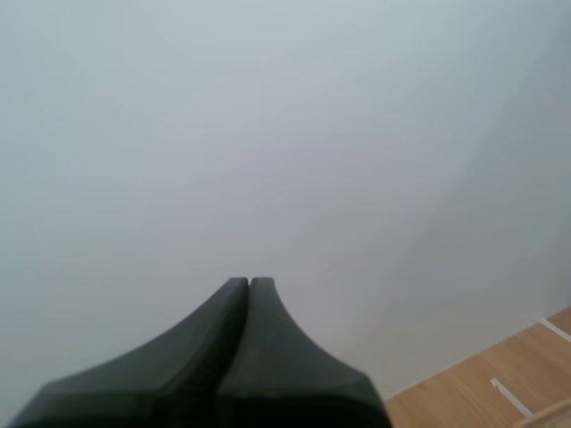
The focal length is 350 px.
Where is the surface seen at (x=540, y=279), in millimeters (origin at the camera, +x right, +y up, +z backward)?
(462, -124, -639)

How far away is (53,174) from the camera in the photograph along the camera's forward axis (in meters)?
0.416

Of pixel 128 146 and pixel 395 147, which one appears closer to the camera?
pixel 128 146

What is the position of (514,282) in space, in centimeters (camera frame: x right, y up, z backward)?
(40.6, -12.6, -62.7)

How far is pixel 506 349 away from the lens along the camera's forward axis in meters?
0.644

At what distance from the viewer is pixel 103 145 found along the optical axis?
16.52 inches

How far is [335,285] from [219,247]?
19.4 centimetres

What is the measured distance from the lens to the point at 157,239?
466 mm

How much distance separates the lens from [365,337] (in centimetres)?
59.1

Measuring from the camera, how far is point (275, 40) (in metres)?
0.427

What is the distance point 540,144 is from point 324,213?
37.1cm

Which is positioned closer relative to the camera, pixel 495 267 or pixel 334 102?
pixel 334 102

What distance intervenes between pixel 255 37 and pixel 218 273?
1.041 feet

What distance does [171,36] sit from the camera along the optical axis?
40.6cm

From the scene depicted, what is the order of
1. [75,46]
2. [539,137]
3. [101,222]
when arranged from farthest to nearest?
[539,137]
[101,222]
[75,46]

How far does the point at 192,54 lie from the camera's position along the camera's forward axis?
16.22 inches

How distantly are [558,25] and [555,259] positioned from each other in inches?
15.58

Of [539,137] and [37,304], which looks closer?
[37,304]

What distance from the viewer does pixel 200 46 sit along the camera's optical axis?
1.352 feet

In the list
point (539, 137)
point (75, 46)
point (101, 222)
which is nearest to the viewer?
point (75, 46)

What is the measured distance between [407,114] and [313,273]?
26.9 centimetres

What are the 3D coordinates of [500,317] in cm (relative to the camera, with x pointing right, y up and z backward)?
(39.3, -19.8, -64.7)

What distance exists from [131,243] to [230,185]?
0.502 feet
